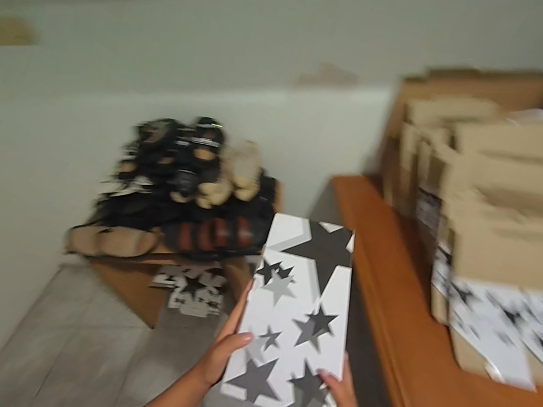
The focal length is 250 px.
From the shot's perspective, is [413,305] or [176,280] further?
[176,280]

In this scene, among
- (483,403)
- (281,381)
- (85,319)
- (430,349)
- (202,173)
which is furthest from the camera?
(85,319)

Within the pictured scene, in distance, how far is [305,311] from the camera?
36.5 centimetres

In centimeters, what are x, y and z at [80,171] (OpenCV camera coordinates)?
(-63.2, -10.6, 82.2)

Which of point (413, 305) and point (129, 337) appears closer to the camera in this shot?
point (413, 305)

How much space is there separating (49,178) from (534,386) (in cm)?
132.3

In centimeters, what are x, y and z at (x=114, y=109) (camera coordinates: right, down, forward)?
(-52.3, -31.4, 82.7)

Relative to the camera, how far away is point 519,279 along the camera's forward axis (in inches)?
22.87

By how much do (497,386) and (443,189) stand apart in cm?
46.2

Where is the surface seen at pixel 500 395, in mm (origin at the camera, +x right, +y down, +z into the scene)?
(477, 400, 519)

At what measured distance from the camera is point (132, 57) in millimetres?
786

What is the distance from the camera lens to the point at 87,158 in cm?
81.5

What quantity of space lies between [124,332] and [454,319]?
4.743 ft

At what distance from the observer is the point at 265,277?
395 mm

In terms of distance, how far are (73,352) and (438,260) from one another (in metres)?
1.69

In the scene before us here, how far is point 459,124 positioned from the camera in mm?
747

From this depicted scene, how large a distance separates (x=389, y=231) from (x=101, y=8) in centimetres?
106.8

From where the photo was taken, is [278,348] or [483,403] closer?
[278,348]

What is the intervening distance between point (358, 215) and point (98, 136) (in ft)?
3.08

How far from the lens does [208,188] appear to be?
0.80 metres

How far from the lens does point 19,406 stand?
1091mm

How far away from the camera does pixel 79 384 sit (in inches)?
45.21

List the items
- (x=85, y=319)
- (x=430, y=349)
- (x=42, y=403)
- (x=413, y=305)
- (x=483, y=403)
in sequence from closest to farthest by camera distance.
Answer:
(x=483, y=403)
(x=430, y=349)
(x=413, y=305)
(x=42, y=403)
(x=85, y=319)
